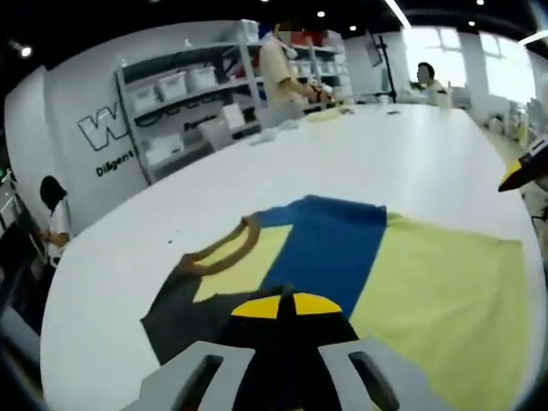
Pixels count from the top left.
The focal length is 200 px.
proximity winner the dark grey sleeve at column 179, row 306 vs the brown collar at column 219, row 250 = The dark grey sleeve
estimated depth of the spot at pixel column 172, row 183 = 72 centimetres
the spot at pixel column 402, row 291 z-depth = 16 centimetres
